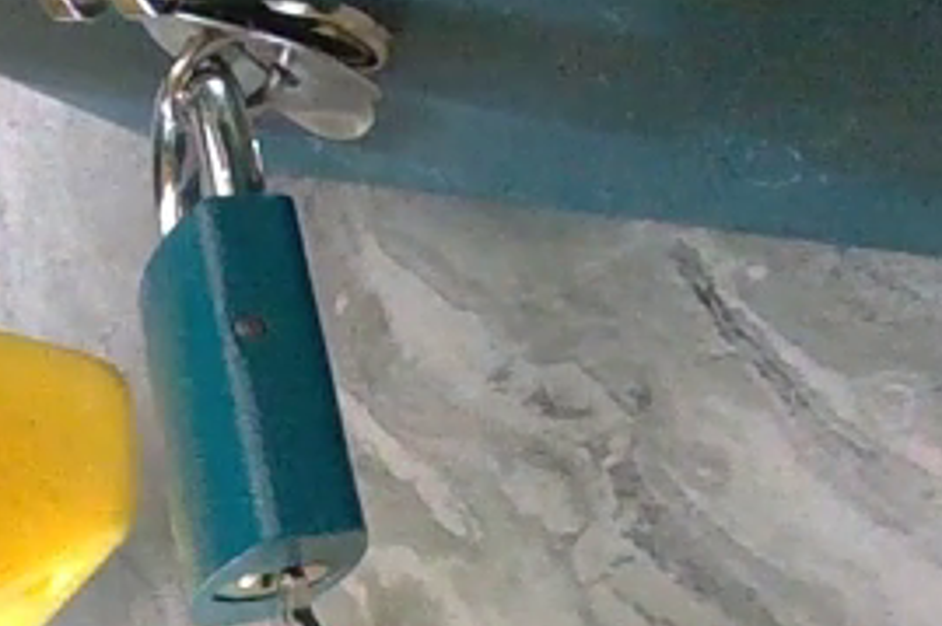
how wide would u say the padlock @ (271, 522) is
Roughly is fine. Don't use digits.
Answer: twelve millimetres
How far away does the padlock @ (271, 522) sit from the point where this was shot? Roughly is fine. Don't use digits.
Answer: eighty-five millimetres
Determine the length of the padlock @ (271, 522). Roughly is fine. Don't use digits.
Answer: forty millimetres
